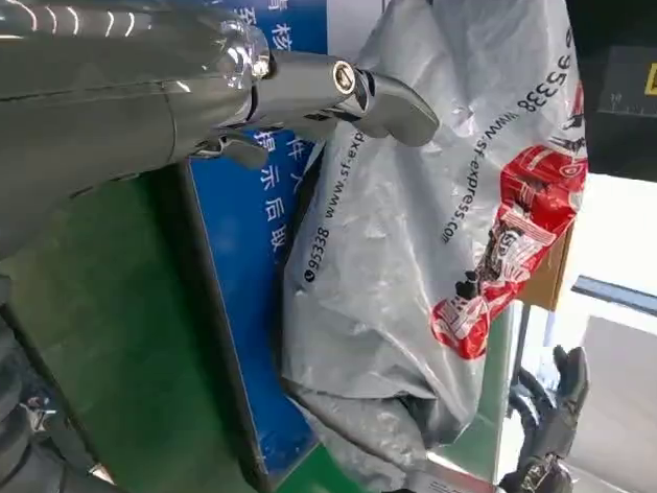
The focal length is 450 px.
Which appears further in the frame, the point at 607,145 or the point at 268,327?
the point at 607,145

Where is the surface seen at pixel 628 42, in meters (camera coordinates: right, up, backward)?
(0.187, 0.128, -0.278)

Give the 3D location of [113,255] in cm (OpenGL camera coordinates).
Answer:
(-8.8, -0.4, -18.2)

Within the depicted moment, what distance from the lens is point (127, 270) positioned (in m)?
0.189

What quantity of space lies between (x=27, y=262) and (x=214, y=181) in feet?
0.238

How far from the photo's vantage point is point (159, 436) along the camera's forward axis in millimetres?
226

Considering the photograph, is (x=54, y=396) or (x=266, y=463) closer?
(x=54, y=396)

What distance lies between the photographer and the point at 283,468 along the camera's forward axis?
26.9 centimetres

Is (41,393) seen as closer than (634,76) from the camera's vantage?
Yes

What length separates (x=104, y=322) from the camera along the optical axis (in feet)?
0.614

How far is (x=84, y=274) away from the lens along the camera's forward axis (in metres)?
0.175

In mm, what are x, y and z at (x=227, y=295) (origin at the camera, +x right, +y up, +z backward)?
(-44, -21, -195)

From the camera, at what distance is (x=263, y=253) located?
205 mm

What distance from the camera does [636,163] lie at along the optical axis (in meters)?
0.302

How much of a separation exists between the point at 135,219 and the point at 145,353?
65 millimetres

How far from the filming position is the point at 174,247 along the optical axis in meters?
0.202

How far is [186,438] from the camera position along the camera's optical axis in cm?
24.1

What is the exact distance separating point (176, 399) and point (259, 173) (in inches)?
4.95

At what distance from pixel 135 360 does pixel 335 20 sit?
181mm

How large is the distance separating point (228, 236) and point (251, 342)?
5.7cm
